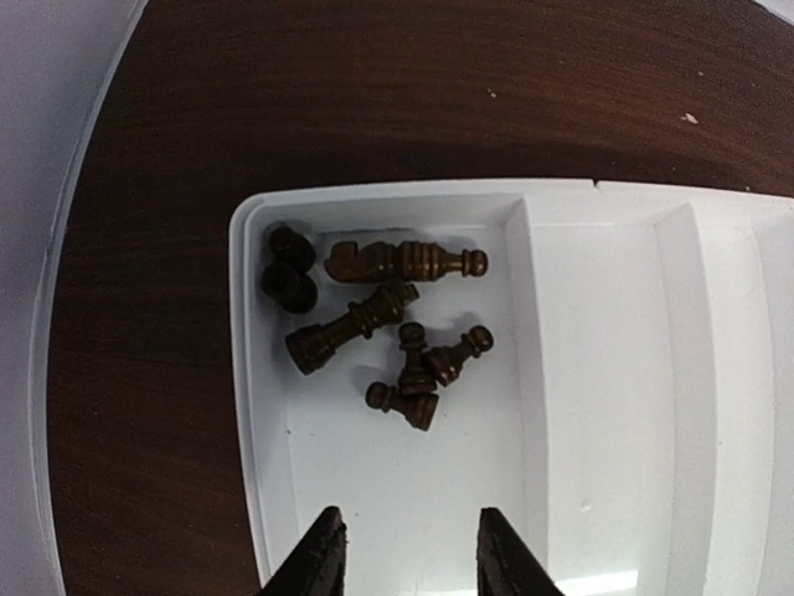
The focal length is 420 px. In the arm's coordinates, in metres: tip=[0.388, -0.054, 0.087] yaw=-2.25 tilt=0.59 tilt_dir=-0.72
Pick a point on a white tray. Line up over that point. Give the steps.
White tray: pixel (624, 419)
Spot straight below the gripper: (408, 467)
Offset right in the image: about 0.098 m
Offset up in the image: about 0.016 m
Image right, in the arm's axes = (cos(yaw), sin(yaw)) = (cos(-2.25), sin(-2.25)) = (-0.628, -0.778)
Image up, in the arm's axes = (-sin(yaw), cos(yaw)) = (0.778, -0.628)
Move = offset right * image right + offset up * image up = 0.098 * (-0.628, -0.778) + 0.016 * (0.778, -0.628) = (-0.049, -0.086) m
Target = tip + move = (0.388, -0.054) + (-0.049, -0.086) = (0.339, -0.140) m
Distance to move = sqrt((-0.049)^2 + (-0.086)^2) = 0.099 m
Lined up before the move (within 0.02 m)? 0.099 >= 0.02, so no
